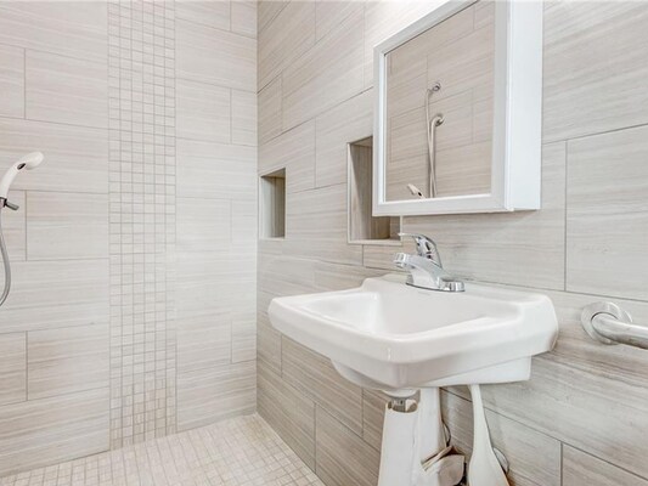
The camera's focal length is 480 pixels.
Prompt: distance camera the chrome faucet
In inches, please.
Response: I'd estimate 35.3 inches.

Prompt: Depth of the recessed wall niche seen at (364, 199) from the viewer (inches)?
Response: Close to 48.9 inches.

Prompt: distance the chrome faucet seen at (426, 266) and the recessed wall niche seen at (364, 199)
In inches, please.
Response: Roughly 15.5 inches in a straight line.

